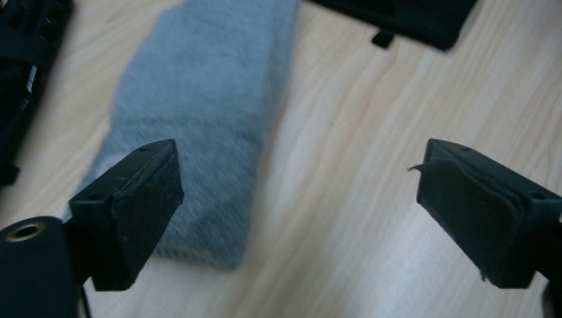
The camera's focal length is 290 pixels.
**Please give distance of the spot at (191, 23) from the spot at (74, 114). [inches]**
3.8 inches.

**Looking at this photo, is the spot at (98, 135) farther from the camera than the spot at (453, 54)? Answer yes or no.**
No.

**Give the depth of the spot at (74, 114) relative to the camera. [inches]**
6.9 inches.

